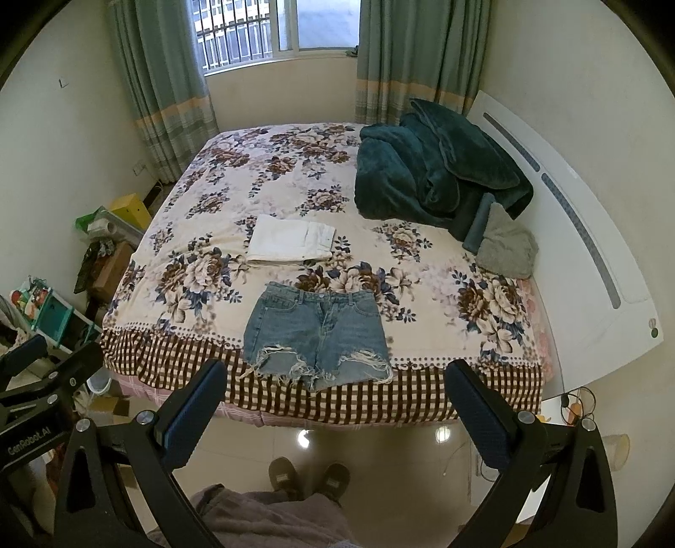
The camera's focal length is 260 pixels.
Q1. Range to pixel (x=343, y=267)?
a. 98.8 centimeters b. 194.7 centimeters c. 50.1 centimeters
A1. a

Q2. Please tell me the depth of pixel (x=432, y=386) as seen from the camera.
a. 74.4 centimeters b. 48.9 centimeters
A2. a

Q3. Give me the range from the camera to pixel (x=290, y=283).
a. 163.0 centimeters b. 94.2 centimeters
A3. b

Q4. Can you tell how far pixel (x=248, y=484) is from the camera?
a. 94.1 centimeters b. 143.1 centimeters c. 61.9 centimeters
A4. a

